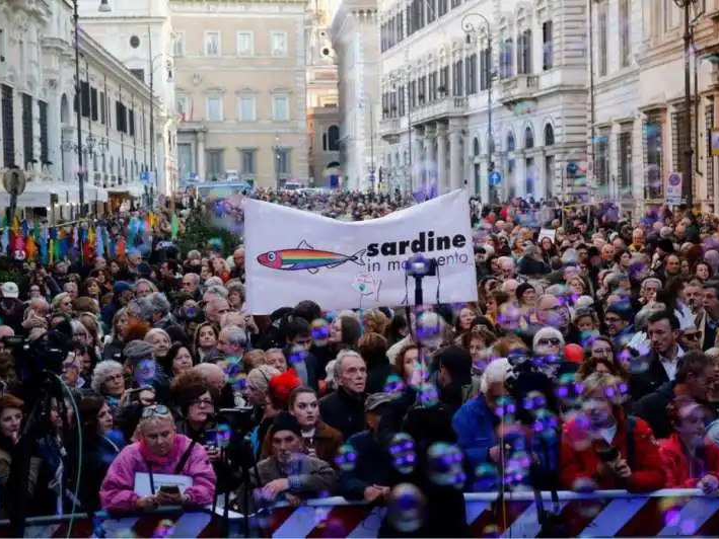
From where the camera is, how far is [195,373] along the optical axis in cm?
897

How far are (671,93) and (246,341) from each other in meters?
27.5

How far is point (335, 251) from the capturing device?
1251 centimetres

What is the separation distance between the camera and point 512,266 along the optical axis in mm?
17170

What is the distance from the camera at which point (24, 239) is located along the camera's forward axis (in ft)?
83.0

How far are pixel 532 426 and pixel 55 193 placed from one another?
30.4m

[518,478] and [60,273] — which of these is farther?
[60,273]

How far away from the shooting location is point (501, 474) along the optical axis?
24.8 ft

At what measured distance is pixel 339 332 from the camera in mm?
12054

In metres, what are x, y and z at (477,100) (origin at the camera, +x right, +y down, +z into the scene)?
(5.21, -7.47, 66.54)

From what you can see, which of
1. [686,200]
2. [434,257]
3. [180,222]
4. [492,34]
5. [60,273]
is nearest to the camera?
[434,257]

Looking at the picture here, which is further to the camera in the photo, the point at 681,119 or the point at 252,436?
the point at 681,119

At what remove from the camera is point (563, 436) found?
7.50m

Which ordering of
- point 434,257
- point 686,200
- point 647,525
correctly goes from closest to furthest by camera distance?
point 647,525
point 434,257
point 686,200

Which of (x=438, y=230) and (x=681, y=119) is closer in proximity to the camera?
(x=438, y=230)

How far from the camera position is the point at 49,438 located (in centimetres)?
800

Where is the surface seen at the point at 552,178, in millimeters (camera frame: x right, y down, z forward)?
(6962, -3280, 54337)

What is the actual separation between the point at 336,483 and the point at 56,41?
156 ft

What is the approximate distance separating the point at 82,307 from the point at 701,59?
22.8 metres

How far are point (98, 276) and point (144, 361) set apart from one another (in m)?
9.20

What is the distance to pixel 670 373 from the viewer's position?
10.4m

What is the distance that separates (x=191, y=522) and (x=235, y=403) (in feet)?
8.53

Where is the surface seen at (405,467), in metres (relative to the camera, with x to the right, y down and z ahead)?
(0.21, 0.93, 7.06)
